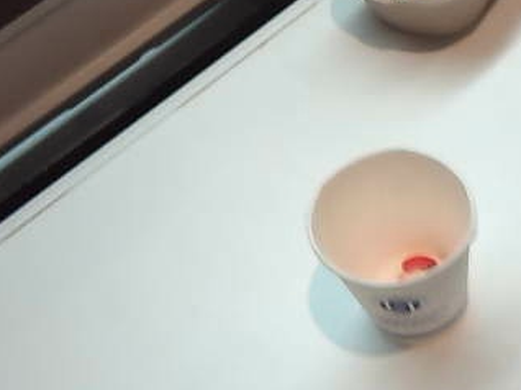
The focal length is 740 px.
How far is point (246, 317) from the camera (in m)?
0.408
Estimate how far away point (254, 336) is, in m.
0.400
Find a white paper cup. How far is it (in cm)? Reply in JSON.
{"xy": [394, 236], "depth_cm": 37.3}
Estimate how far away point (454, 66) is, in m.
0.479
